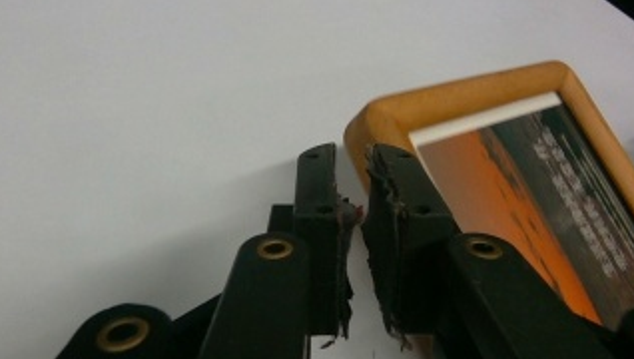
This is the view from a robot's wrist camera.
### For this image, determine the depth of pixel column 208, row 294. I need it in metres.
about 0.155m

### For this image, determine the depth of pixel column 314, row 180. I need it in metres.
about 0.096m

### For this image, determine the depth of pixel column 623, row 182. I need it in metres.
about 0.185m

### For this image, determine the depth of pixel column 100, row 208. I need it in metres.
about 0.163m

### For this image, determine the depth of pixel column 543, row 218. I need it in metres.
about 0.162m

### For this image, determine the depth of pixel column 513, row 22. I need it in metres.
about 0.348m

